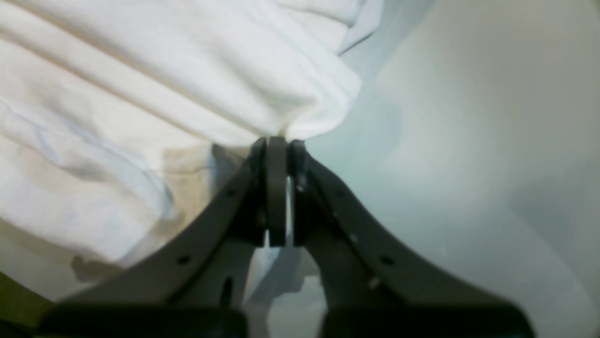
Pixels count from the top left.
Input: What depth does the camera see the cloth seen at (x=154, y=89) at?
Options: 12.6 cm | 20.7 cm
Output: 12.6 cm
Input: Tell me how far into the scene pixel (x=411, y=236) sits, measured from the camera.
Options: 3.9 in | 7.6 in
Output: 7.6 in
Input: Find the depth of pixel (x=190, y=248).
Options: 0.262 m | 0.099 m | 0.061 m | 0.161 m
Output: 0.061 m
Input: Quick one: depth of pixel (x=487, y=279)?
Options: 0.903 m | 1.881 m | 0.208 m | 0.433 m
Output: 0.208 m
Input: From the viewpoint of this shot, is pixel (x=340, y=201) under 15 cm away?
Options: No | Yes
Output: Yes
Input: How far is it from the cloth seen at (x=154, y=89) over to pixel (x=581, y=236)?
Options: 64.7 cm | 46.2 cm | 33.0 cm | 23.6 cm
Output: 33.0 cm
